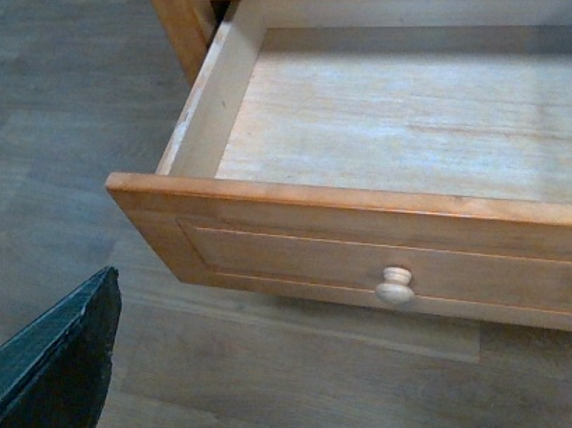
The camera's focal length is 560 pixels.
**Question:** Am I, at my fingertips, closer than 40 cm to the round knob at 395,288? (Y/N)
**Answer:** Y

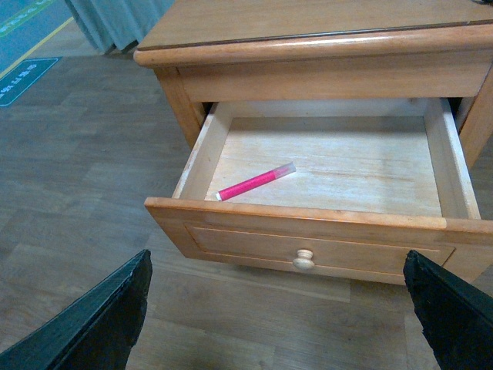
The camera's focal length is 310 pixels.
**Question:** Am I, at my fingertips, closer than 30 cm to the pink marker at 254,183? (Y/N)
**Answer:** N

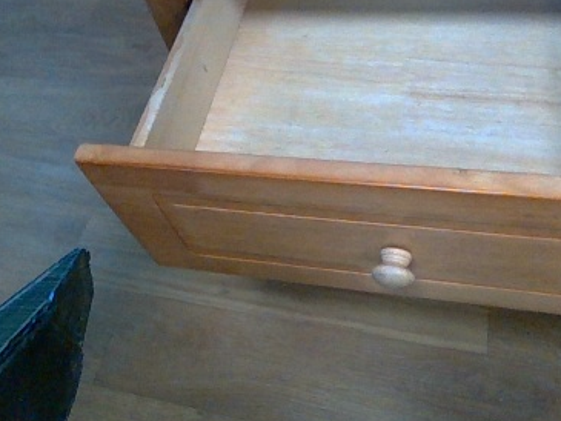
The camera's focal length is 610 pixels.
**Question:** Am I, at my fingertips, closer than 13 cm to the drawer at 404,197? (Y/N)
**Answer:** N

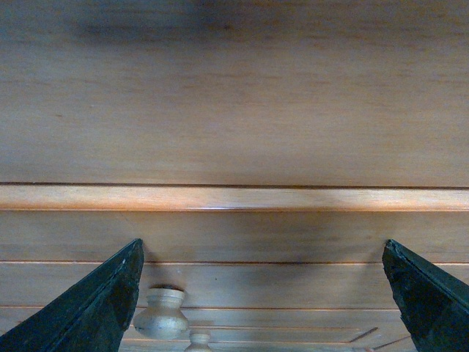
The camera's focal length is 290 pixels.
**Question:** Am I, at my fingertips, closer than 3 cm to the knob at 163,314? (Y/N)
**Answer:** N

